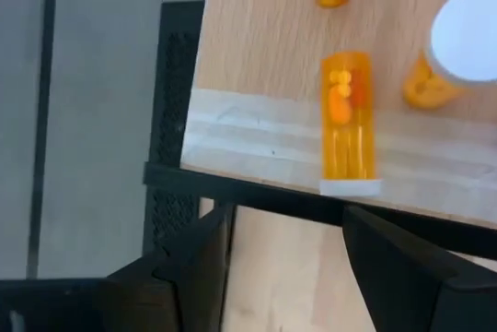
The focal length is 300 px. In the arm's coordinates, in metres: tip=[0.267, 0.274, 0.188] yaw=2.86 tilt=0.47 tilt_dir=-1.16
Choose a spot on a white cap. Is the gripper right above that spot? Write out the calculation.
White cap: pixel (488, 31)
Going straight down, the gripper lands at: (304, 207)
Error right in the image ~ 0.058 m
Error up in the image ~ 0.054 m
Image right, in the arm's axes = (cos(yaw), sin(yaw)) = (cos(2.86), sin(2.86)) = (-0.961, 0.278)
Image up, in the arm's axes = (-sin(yaw), cos(yaw)) = (-0.278, -0.961)
Move = error right * image right + error up * image up = 0.058 * (-0.961, 0.278) + 0.054 * (-0.278, -0.961) = (-0.071, -0.036) m
New position = tip + move = (0.267, 0.274) + (-0.071, -0.036) = (0.196, 0.238) m
Distance to move = sqrt((-0.071)**2 + (-0.036)**2) = 0.080 m
Lined up (within 0.02 m)? 0.080 >= 0.02, so no
